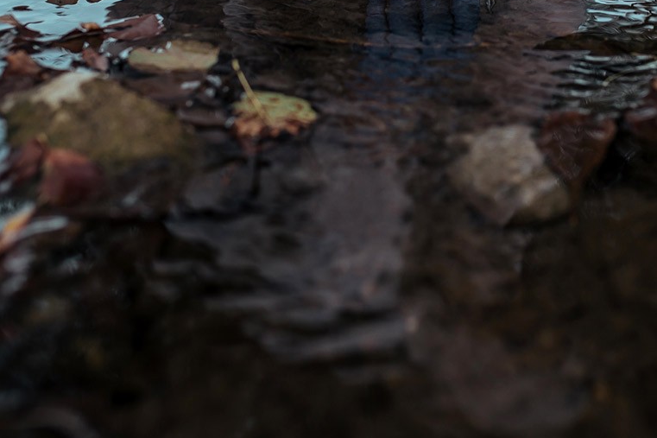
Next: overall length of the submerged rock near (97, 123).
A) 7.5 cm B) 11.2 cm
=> B)
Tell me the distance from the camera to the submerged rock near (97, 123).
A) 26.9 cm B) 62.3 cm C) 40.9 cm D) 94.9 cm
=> B)
